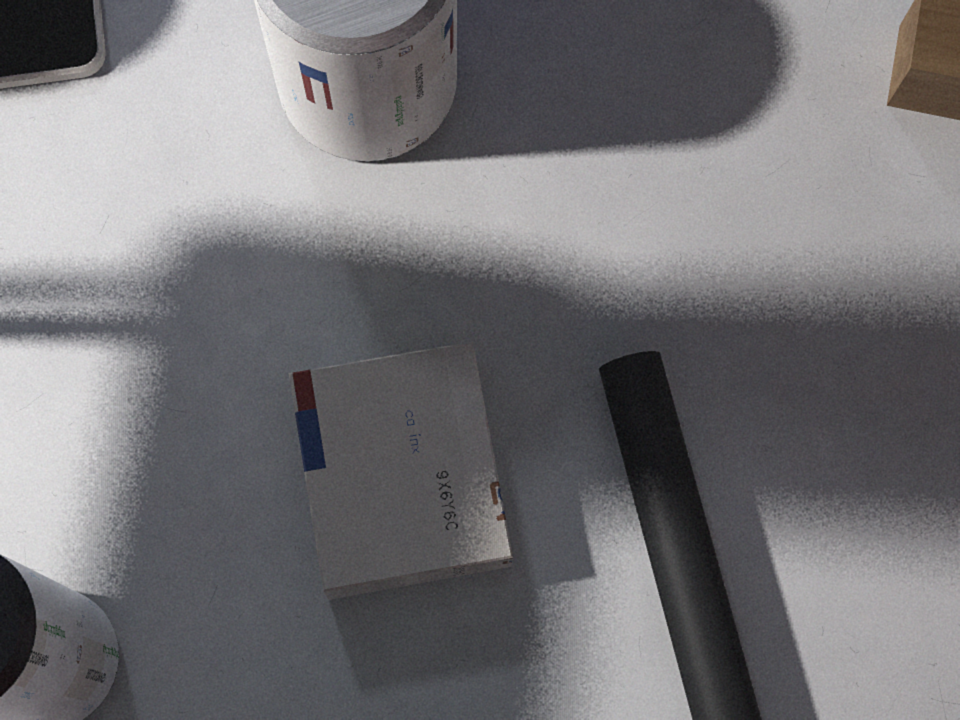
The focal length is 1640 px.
**Question:** depth from camera for the surface at (255, 40)
[A] 685 mm
[B] 1072 mm
**Answer:** A

**Question:** More than 300 mm between the camera and the box seen at (400, 470)?
[A] No
[B] Yes
**Answer:** B

**Question:** For this image, determine the depth of the surface at (380, 94).
[A] 140 mm
[B] 291 mm
[C] 606 mm
[D] 1258 mm
**Answer:** C

**Question:** Estimate how far from the lens the surface at (218, 581) is.
[A] 161 mm
[B] 318 mm
[C] 629 mm
**Answer:** C

**Question:** How far does the camera sit from the surface at (19, 52)?
[A] 2284 mm
[B] 673 mm
[C] 1240 mm
[D] 4206 mm
**Answer:** B

**Question:** depth from camera for the surface at (428, 713)
[A] 2174 mm
[B] 1159 mm
[C] 617 mm
[D] 329 mm
**Answer:** C

